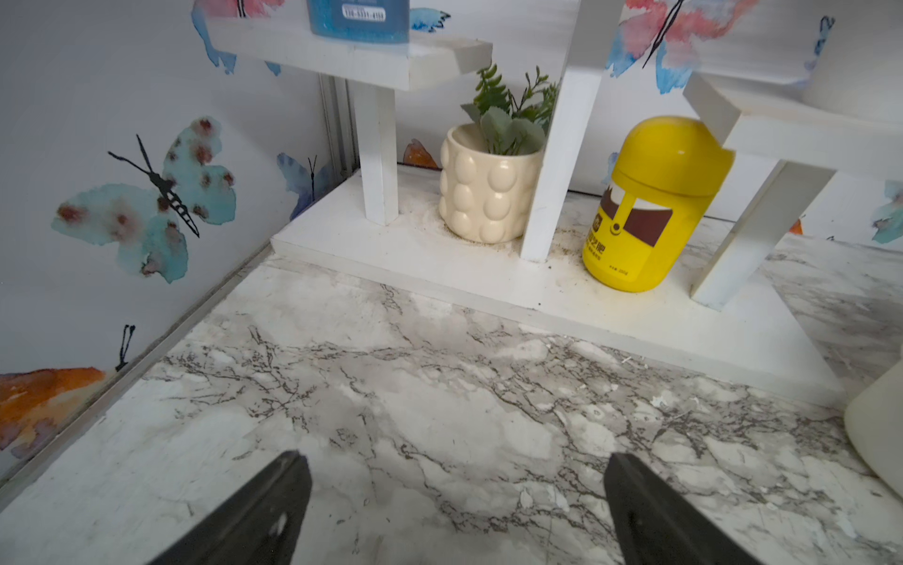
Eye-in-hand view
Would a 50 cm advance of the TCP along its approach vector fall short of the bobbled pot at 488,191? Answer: no
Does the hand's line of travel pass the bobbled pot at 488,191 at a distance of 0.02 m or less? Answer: no
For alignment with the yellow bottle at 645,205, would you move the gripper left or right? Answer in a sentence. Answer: Horizontally, the yellow bottle at 645,205 is offset from the gripper to the right.
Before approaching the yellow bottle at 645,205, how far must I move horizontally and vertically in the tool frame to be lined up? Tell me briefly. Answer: It's 13.9 cm right and 3.5 cm up.
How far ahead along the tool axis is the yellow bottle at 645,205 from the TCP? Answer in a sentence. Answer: Ignoring sideways offset, the yellow bottle at 645,205 is ahead of the fingertips along the tool axis by 16.9 cm.
